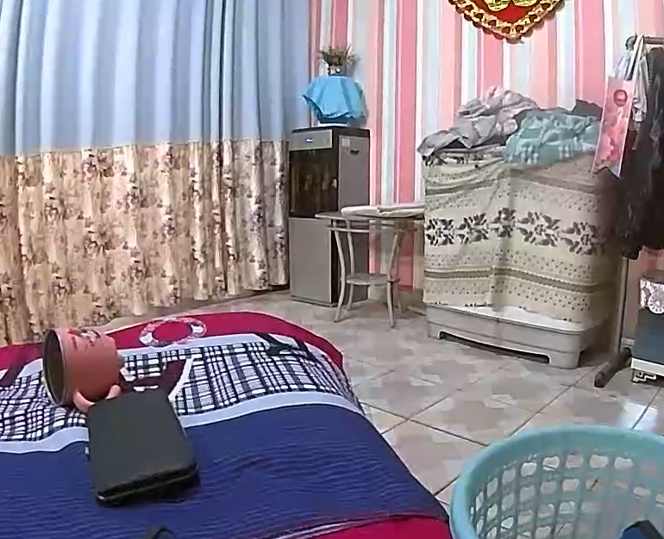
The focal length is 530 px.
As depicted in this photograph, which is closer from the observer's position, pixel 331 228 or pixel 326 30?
pixel 331 228

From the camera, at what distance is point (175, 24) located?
264.9 cm

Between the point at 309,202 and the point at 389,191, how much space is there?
462mm

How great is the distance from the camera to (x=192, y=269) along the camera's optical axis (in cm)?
295.5

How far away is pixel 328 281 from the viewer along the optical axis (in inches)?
117.51

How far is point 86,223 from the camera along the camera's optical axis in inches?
98.57

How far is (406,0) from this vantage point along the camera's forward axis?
9.069 feet

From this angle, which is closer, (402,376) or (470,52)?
(402,376)

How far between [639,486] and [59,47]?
2806 millimetres

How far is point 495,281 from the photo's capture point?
2.059 m

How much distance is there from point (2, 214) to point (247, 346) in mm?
2171

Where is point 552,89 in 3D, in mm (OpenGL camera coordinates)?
(995, 893, -2264)

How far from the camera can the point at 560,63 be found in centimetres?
221.9

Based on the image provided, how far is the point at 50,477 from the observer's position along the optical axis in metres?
0.349

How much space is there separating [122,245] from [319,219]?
1.087 metres

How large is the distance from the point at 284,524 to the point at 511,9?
2.686m

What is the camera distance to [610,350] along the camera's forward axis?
203.9cm

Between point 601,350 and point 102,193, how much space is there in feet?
8.144

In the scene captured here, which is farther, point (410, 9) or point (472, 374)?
point (410, 9)

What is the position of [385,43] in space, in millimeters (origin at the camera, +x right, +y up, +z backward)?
(270, 1336, -2909)

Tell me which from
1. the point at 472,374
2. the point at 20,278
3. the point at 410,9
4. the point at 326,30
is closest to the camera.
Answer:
the point at 472,374

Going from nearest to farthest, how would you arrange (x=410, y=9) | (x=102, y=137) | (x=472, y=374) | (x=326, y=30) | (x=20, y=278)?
(x=472, y=374) < (x=20, y=278) < (x=102, y=137) < (x=410, y=9) < (x=326, y=30)

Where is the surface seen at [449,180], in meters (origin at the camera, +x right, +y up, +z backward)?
(0.480, 0.382, -2.174)
